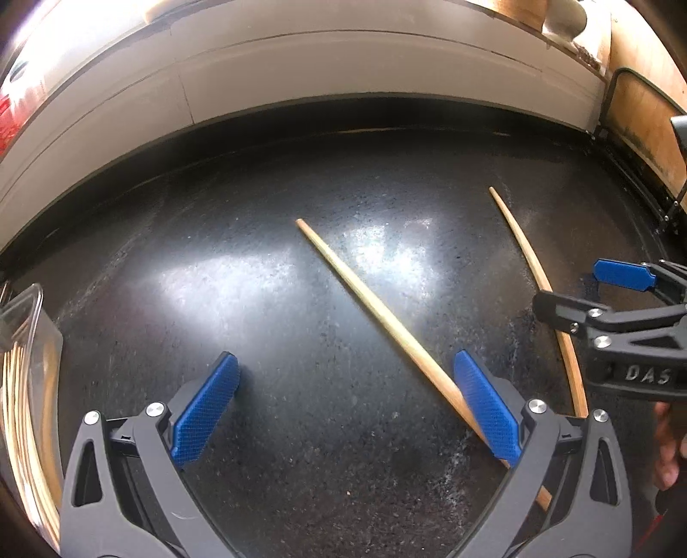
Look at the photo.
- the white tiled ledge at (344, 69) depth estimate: 20.4 cm
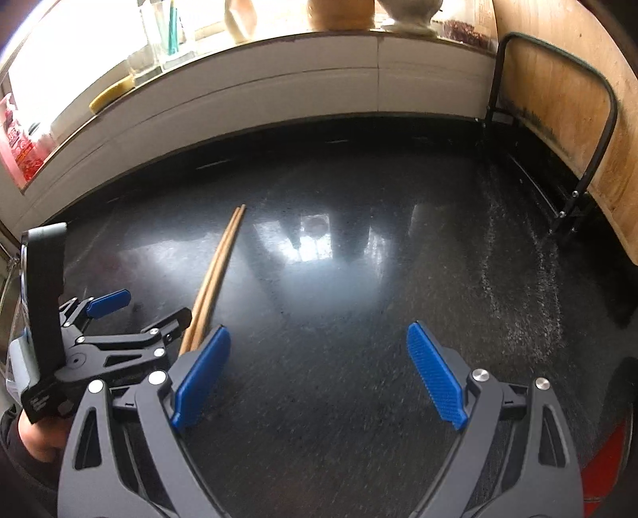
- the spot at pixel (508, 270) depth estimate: 19.7 cm
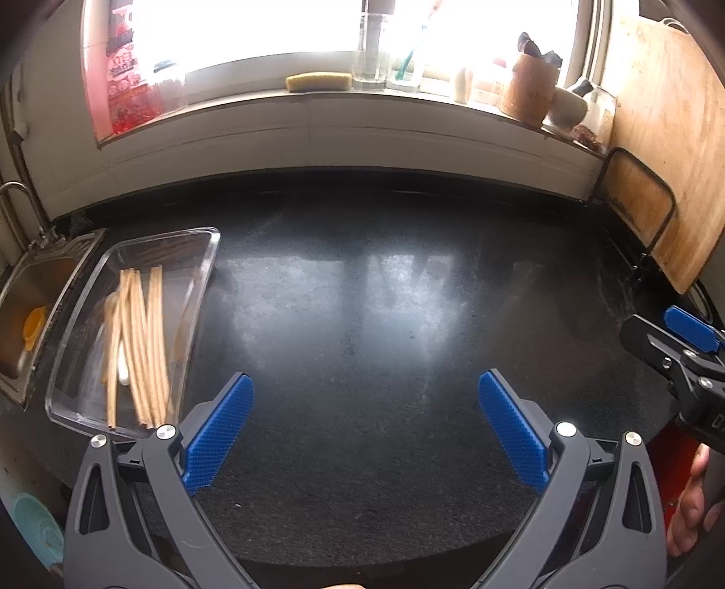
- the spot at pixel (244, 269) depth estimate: 33.0 cm
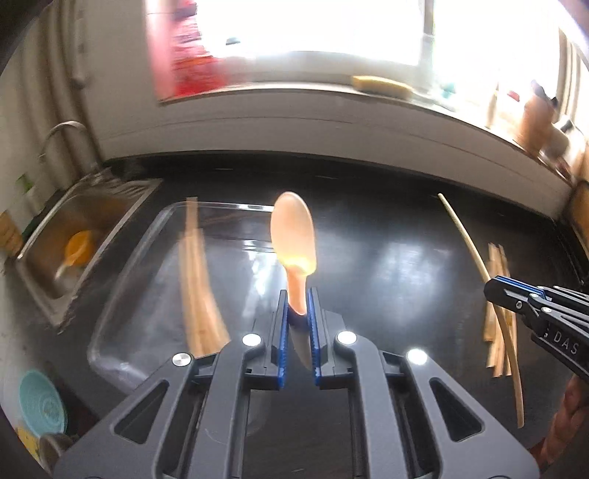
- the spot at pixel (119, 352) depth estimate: 18.9 cm
